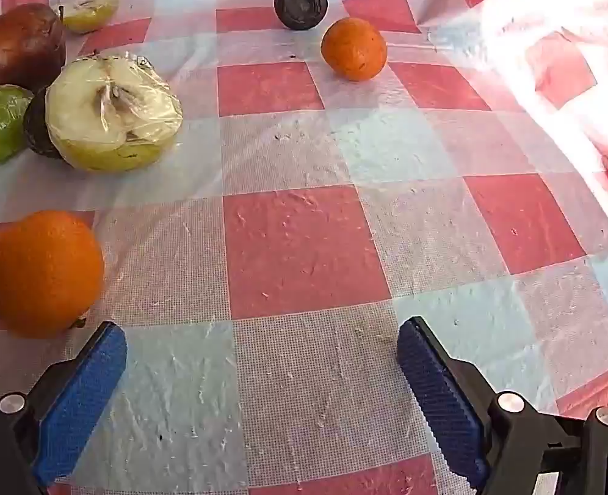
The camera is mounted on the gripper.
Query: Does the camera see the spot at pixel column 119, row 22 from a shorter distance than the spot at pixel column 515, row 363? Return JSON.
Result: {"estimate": false}
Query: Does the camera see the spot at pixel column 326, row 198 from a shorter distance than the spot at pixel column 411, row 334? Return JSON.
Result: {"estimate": false}
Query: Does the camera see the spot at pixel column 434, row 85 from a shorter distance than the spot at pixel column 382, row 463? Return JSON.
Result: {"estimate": false}
